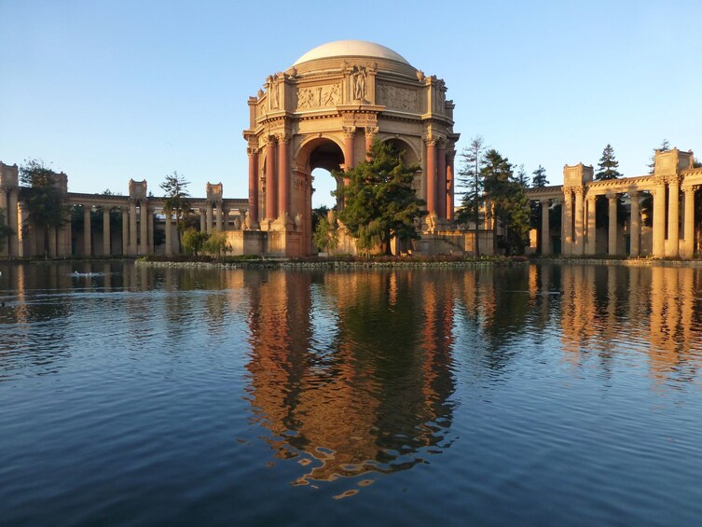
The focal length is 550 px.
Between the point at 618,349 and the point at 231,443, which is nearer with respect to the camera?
the point at 231,443

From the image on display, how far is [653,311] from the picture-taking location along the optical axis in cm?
1819

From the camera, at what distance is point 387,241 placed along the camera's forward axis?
165ft

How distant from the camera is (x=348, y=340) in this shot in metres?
12.6

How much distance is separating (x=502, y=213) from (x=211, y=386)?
60597mm

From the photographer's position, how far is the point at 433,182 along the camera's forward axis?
199 ft

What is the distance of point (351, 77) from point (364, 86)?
67.2 inches

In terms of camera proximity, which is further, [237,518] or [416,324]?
[416,324]

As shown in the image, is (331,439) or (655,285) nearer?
(331,439)

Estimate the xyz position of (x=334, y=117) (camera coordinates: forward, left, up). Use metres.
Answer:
(59.75, 1.82, 15.82)

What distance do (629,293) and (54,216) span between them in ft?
250

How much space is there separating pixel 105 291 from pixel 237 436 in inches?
868

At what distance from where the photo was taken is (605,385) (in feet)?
29.2

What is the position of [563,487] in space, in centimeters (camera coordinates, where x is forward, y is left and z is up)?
(532, -206, -217)

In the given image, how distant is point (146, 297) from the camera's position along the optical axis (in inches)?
902

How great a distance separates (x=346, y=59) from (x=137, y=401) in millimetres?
57995

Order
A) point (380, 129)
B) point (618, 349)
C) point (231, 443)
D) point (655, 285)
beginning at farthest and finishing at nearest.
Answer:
point (380, 129) > point (655, 285) > point (618, 349) > point (231, 443)

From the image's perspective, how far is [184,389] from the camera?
341 inches

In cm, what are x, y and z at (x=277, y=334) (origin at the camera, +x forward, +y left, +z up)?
(1338, 179, -173)

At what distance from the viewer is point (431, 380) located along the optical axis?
920 cm

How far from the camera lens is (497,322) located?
15430 millimetres

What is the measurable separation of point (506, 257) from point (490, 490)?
52475mm

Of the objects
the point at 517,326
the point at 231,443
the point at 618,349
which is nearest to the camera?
the point at 231,443
